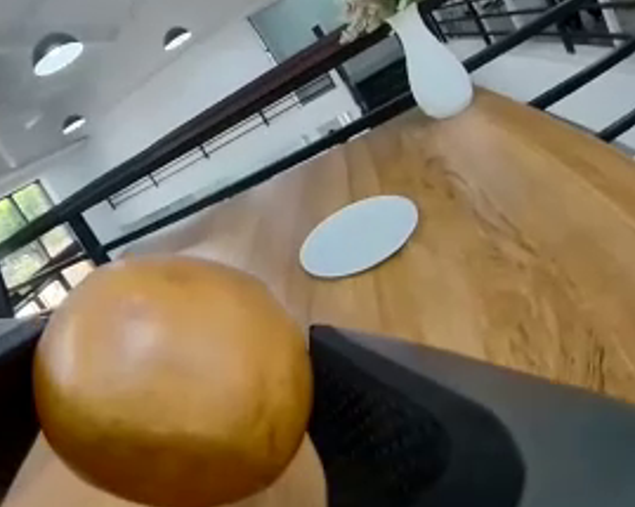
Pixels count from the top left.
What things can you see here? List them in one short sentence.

I can see a round golden-brown object, black gripper jaws, a flat white disc, a white vase, a wooden table, black railings and ceiling lights.

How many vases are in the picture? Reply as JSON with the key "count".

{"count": 1}

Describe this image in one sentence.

A gripper holds a round, golden-brown, bun-like object over a wooden table in a bright room with black railings.

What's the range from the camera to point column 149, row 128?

6244 millimeters

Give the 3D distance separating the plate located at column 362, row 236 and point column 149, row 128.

7096 millimeters

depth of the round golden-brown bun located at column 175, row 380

64 millimeters

